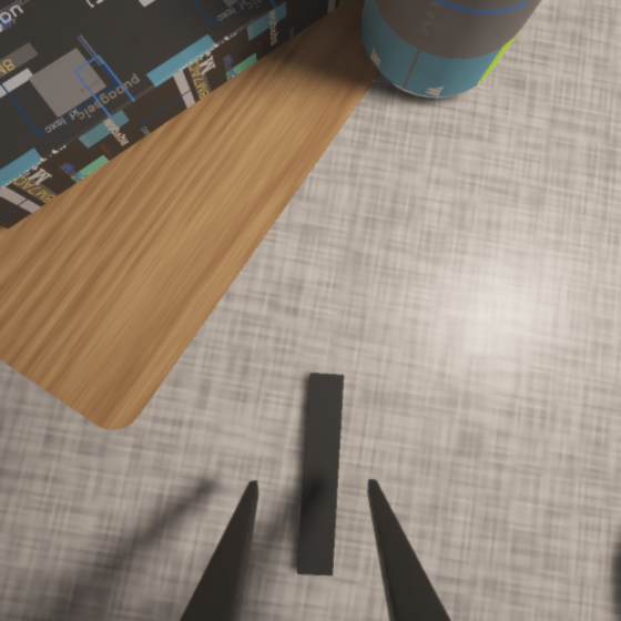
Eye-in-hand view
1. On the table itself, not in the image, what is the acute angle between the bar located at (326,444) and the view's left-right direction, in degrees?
About 86 degrees.
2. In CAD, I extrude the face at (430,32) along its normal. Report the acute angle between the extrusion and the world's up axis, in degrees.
About 90 degrees.
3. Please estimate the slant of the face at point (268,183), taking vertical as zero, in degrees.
About 90 degrees.
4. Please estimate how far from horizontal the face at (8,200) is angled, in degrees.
About 90 degrees.
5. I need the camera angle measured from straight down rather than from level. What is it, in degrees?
About 7 degrees.
